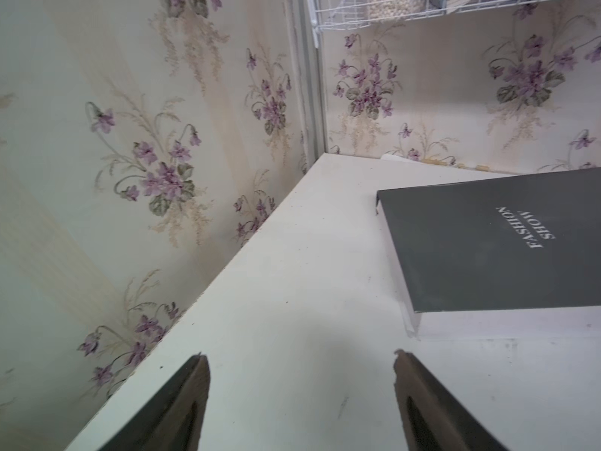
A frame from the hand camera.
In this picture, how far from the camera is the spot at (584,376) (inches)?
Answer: 7.3
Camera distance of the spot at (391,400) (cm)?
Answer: 19.5
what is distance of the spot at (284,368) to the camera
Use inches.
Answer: 8.8
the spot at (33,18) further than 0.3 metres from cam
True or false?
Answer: false
